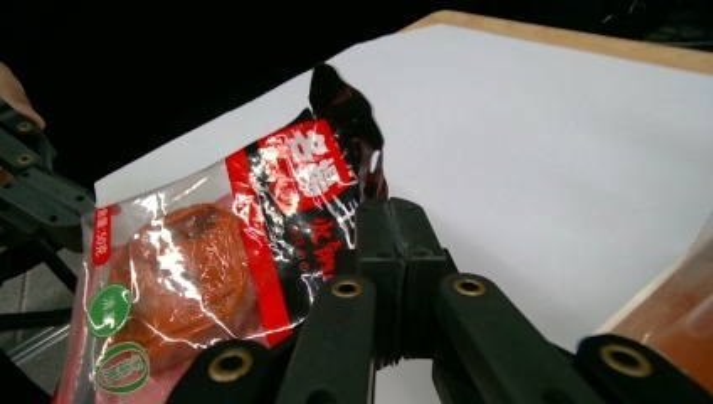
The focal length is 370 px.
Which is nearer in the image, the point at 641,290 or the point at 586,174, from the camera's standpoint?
the point at 641,290

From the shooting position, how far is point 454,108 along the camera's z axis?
36.7 centimetres

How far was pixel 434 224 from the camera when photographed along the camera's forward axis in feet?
0.88

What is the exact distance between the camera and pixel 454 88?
15.51 inches

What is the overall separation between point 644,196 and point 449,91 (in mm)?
210

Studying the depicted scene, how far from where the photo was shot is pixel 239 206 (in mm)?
151

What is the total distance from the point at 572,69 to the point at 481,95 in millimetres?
93

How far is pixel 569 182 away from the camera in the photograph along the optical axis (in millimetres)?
265

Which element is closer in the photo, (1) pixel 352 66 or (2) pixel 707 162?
(2) pixel 707 162

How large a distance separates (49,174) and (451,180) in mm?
253

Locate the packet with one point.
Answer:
(209, 260)

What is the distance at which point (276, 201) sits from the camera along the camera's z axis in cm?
15.0

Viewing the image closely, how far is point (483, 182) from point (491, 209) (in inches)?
1.16

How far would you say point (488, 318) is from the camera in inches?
2.41

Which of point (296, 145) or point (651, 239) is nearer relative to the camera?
point (296, 145)

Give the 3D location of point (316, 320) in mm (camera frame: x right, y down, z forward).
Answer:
(-7, 20, 62)

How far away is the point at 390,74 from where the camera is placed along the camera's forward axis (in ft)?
1.48

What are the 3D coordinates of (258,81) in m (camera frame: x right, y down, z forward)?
(-0.309, -0.380, 1.154)
